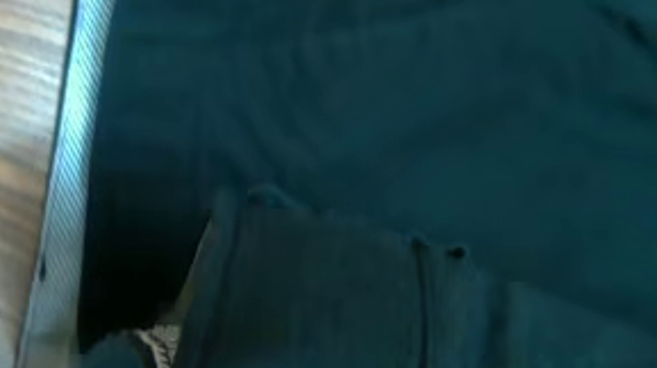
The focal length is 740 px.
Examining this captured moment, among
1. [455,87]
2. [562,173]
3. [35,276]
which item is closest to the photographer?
[35,276]

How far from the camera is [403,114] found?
328mm

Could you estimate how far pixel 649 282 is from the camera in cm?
38.9

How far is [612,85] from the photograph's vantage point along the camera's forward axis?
37.1 cm

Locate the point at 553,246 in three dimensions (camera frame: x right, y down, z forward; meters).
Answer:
(0.100, 0.029, 0.367)

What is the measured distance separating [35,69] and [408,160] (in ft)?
0.53

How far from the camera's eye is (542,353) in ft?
1.17

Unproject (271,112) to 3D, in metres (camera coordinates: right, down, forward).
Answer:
(-0.024, -0.029, 0.303)

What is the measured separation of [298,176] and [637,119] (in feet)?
0.56

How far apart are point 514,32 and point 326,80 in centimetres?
9.2

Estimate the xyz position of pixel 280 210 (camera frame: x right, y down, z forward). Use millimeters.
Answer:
(-21, 11, 309)

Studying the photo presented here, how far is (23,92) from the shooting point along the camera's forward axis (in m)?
0.26

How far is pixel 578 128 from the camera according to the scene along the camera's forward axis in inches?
14.46

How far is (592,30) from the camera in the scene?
0.36 meters

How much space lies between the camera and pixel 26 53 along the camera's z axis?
0.26 m

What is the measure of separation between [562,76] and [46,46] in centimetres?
22.9

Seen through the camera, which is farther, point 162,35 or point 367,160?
point 367,160

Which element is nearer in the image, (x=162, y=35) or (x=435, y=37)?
(x=162, y=35)

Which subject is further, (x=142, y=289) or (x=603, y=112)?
(x=603, y=112)

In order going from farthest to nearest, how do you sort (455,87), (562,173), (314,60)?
(562,173), (455,87), (314,60)

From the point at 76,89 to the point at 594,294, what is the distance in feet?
0.85

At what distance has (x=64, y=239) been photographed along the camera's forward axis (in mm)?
273

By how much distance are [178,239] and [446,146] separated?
0.414 ft
